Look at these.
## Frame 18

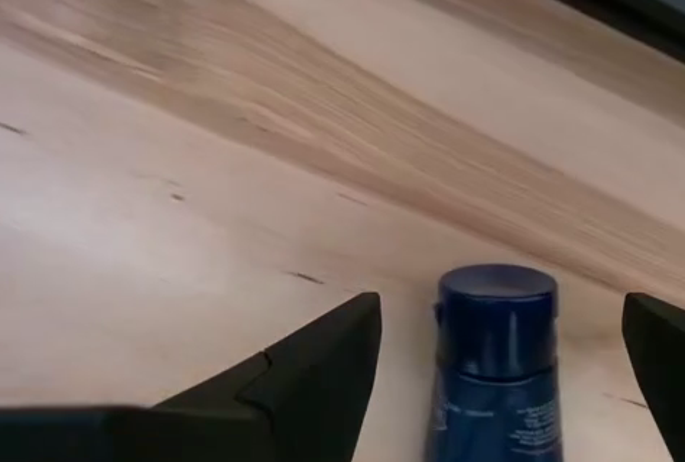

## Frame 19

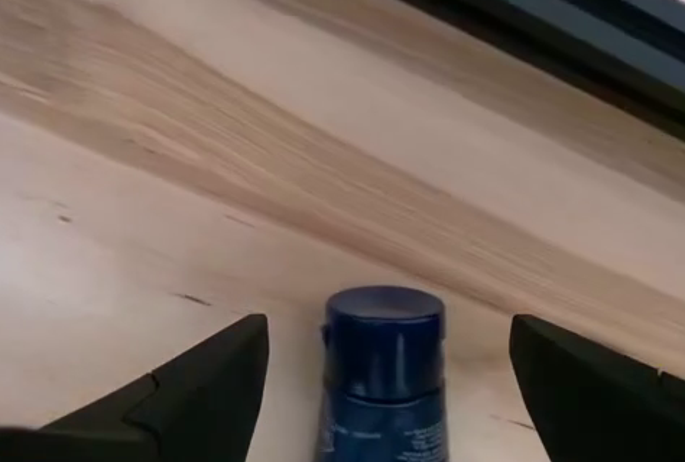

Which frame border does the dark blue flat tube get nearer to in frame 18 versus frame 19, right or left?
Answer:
Right
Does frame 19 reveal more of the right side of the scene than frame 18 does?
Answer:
Yes
